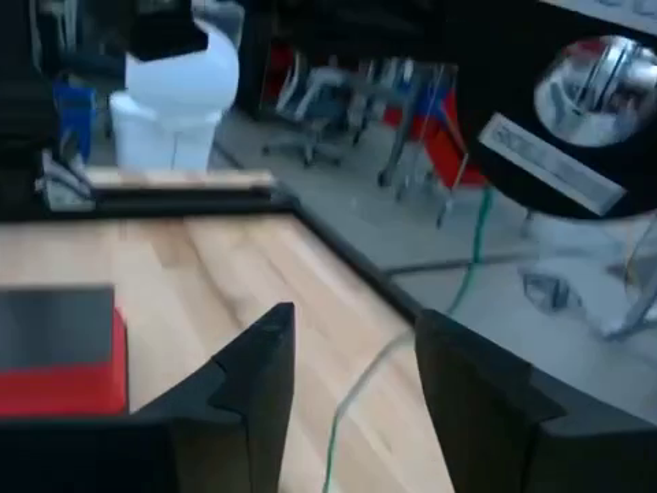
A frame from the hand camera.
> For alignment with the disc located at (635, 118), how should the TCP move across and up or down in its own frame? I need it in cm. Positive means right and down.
6.3, -4.8
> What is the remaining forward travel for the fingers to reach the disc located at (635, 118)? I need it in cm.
0.9
